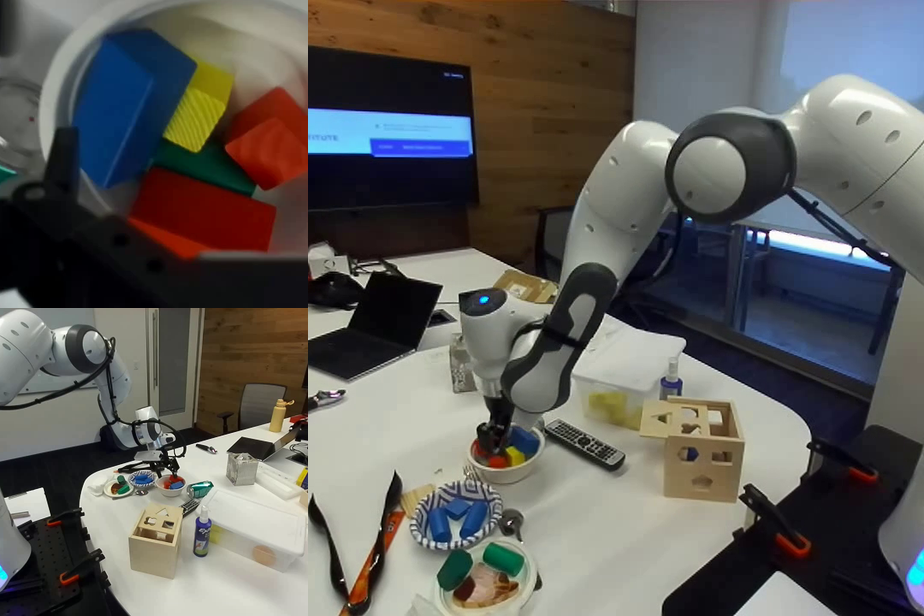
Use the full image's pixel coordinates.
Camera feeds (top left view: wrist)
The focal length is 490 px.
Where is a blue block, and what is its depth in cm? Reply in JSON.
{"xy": [128, 99], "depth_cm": 17.7}
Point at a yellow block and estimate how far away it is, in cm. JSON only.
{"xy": [202, 109], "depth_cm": 20.6}
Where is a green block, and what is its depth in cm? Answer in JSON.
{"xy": [204, 168], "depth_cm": 21.7}
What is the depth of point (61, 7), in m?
0.25
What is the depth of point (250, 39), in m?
0.22
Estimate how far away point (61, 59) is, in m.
0.18
